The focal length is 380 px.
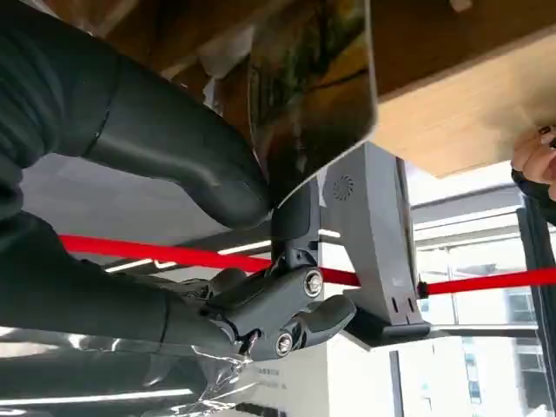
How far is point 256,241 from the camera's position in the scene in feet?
13.13

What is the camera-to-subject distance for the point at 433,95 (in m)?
0.36

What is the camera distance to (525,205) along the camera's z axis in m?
2.88

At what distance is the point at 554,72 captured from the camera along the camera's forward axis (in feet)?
1.09

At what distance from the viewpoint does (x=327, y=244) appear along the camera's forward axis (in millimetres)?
3496

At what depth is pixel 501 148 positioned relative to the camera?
49.2 cm

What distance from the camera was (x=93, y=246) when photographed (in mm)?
782
